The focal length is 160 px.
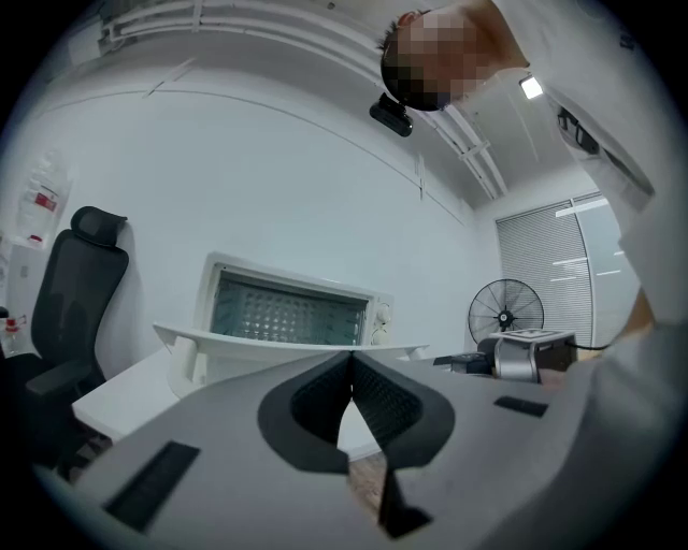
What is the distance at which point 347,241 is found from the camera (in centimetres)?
90.1

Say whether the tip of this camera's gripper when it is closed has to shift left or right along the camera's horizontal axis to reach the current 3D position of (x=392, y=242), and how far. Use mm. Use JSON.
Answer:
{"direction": "right", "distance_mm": 314}

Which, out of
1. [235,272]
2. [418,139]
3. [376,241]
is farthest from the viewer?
[418,139]

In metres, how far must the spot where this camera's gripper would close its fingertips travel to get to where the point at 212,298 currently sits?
0.254

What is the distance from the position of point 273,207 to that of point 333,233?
0.338 m

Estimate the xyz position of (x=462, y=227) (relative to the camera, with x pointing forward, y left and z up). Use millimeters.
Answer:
(1654, -1404, 562)

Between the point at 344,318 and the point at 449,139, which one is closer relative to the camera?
the point at 344,318

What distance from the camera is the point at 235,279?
27.5 centimetres

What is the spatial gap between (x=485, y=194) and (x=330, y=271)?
2.627 meters

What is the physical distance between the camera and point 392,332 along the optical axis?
97.8 centimetres

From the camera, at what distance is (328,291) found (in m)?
0.331

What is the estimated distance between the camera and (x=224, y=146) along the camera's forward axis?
0.612 metres

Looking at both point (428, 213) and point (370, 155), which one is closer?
point (370, 155)

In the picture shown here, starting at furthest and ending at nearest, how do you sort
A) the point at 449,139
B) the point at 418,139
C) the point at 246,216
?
the point at 418,139
the point at 449,139
the point at 246,216

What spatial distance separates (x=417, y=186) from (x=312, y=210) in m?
1.078

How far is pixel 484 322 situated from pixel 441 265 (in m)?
0.792

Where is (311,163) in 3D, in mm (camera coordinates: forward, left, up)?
(844, 204, 657)

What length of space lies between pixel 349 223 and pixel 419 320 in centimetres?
84.5

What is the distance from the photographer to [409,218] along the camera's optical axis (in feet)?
3.864

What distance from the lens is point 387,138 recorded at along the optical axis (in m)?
1.246

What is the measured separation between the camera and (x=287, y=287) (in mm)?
311

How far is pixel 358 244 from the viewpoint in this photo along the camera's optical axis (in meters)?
0.933

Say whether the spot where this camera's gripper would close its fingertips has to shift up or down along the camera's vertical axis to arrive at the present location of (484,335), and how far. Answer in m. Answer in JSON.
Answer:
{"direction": "down", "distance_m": 0.565}

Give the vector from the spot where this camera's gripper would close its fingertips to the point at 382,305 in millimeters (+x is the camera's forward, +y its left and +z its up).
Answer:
(276, -81, -24)

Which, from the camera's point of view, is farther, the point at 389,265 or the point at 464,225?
the point at 464,225

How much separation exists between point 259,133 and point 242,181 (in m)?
0.369

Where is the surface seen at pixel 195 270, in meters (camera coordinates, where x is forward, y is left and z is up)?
(0.542, 0.639, 0.016)
